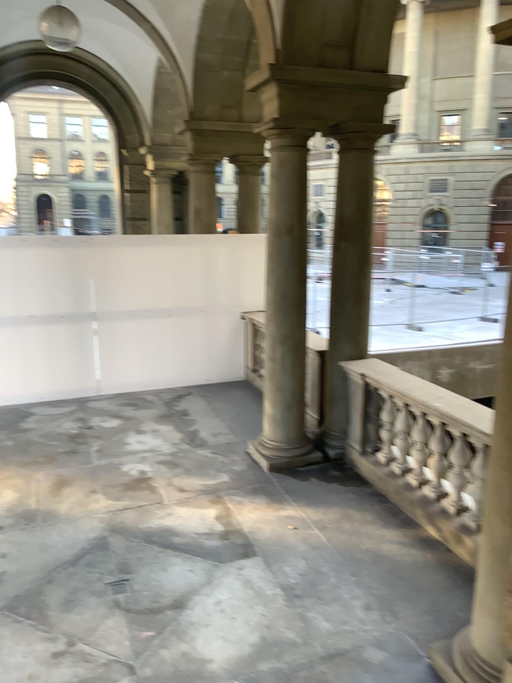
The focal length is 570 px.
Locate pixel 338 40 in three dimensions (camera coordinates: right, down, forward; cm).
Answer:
(70, -245, 474)

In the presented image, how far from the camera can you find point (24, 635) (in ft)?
10.6

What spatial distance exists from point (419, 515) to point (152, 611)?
2.11 metres

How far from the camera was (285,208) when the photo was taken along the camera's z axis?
16.4ft

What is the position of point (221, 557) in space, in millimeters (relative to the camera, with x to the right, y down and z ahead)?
(-234, 1558, 3961)

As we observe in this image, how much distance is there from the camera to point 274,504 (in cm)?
468

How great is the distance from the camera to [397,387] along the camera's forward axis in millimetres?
4719

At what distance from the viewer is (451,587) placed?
11.9ft

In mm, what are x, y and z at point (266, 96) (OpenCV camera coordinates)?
(101, -2044, 4883)

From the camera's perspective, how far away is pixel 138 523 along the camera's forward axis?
438 cm

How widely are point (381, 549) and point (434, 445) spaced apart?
861 millimetres

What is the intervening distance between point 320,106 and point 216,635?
13.4ft

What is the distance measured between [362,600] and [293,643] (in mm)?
581

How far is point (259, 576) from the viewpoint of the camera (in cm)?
376

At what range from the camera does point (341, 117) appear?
4.93 m

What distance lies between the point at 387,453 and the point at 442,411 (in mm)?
955

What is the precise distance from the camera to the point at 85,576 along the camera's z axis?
148 inches
